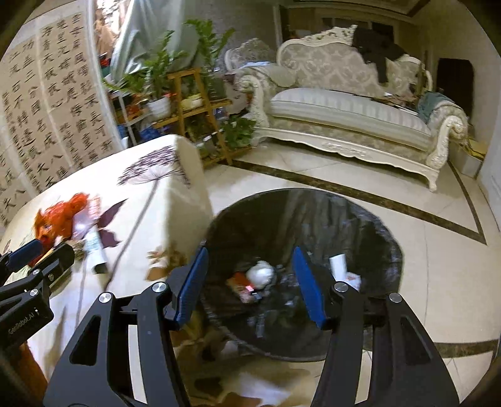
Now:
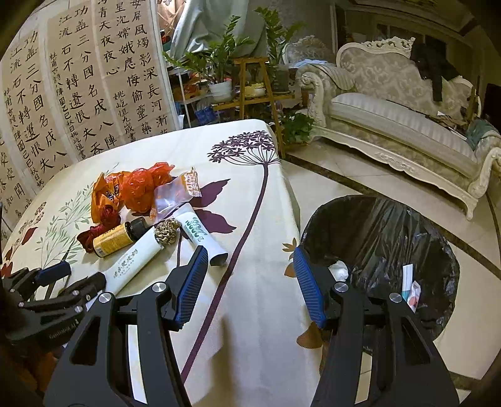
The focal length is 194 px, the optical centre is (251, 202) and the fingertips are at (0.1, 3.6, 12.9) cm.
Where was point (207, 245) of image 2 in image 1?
[93, 258]
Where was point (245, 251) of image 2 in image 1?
[123, 260]
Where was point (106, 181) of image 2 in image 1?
[43, 215]
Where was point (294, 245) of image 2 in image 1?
[158, 252]
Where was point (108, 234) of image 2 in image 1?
[43, 257]
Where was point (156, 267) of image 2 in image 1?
[66, 279]
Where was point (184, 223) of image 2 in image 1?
[86, 242]
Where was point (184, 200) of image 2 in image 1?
[92, 223]
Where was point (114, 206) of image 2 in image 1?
[49, 235]
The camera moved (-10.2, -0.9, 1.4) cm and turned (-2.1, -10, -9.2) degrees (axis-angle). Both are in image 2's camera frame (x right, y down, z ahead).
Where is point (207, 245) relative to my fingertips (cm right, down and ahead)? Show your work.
Same point in image 1: (93, 258)
Lens distortion: too large to triangulate
Depth by eye ≈ 15.5 cm
Right of the camera ≈ -3.6 cm
Down from the camera ≈ 3.6 cm
Offset = (right, down, depth) − fingertips = (-3.6, 3.6, 15.5) − (0.1, 3.6, 12.9) = (-3.7, 0.0, 2.6) cm
Would the fingertips close on that exact spot? no
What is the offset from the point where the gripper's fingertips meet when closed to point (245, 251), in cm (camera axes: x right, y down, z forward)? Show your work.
Same point in image 1: (123, 260)
Lens distortion: too large to triangulate
Depth by eye ≈ 16.4 cm
Right of the camera = (x − centre x) × depth ÷ focal length = (245 − 251) × 16.4 ÷ 194 = -0.5 cm
Down from the camera = (y − centre y) × depth ÷ focal length = (251 − 202) × 16.4 ÷ 194 = 4.1 cm
Offset = (right, down, depth) − fingertips = (-0.5, 4.1, 16.4) − (0.1, 3.6, 12.9) = (-0.6, 0.5, 3.5) cm
Would the fingertips close on that exact spot? no
